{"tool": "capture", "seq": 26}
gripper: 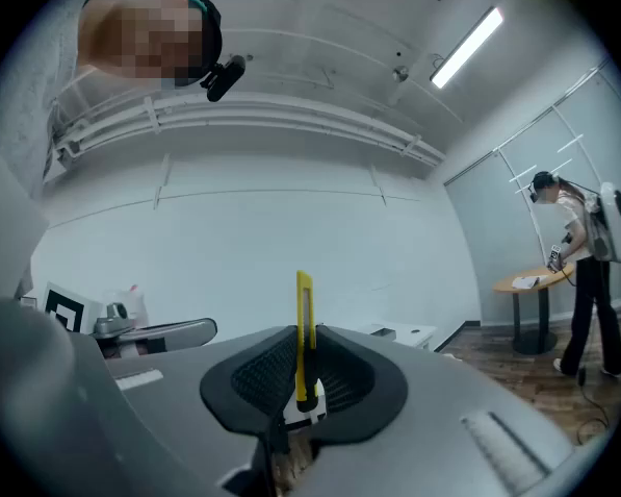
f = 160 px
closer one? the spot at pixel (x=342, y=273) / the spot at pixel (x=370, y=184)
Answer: The spot at pixel (x=342, y=273)
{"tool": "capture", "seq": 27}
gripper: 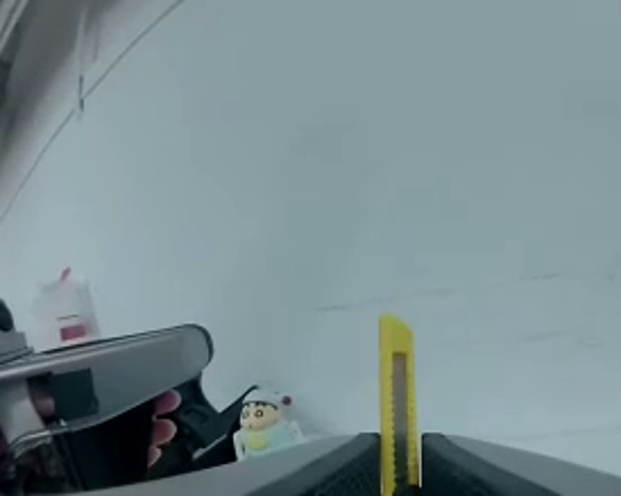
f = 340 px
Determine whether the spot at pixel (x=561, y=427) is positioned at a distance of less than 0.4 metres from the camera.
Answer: No
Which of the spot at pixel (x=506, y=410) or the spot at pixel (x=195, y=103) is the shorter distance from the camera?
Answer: The spot at pixel (x=506, y=410)
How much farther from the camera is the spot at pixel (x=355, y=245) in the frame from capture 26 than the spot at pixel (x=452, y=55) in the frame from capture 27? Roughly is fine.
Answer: 0.9 metres
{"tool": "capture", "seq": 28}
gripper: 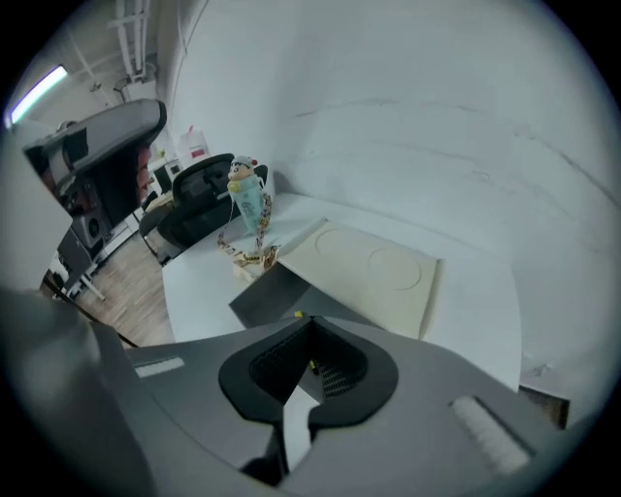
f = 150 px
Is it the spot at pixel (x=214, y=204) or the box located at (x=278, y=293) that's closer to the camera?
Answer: The box located at (x=278, y=293)
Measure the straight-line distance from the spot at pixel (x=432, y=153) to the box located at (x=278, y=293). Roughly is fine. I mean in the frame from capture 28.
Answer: About 0.5 metres
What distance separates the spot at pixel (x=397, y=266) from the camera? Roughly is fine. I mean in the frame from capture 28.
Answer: About 0.2 metres
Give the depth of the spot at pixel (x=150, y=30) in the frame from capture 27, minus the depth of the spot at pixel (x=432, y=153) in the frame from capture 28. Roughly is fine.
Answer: 1.0 metres
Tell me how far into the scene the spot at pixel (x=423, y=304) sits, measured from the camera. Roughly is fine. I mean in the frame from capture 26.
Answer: About 1.6 metres
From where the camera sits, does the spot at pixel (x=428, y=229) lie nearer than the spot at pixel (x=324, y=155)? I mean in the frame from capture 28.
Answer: Yes
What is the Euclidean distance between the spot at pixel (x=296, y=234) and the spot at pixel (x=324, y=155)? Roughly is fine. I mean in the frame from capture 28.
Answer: About 0.3 metres
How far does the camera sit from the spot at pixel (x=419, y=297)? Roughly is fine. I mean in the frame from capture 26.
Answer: About 1.6 metres
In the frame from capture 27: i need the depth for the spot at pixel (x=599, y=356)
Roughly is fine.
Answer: About 0.4 metres
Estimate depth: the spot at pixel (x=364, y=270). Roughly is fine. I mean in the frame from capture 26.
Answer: About 1.5 metres
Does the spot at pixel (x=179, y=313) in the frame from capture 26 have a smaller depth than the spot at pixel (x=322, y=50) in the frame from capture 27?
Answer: No
